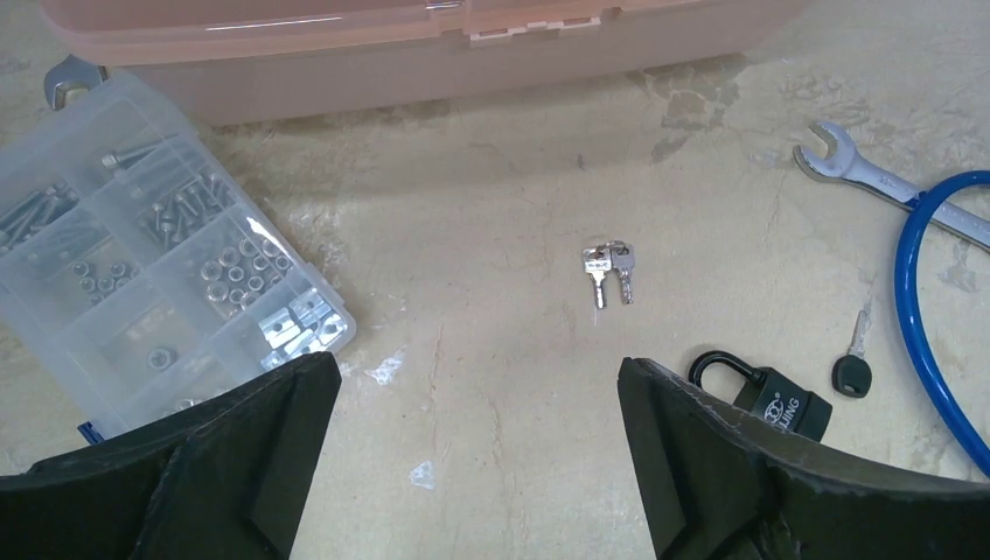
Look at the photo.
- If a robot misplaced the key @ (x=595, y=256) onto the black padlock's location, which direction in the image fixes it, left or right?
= left
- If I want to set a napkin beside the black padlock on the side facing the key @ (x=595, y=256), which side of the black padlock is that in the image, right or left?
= left
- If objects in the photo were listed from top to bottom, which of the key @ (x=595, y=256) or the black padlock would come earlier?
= the key
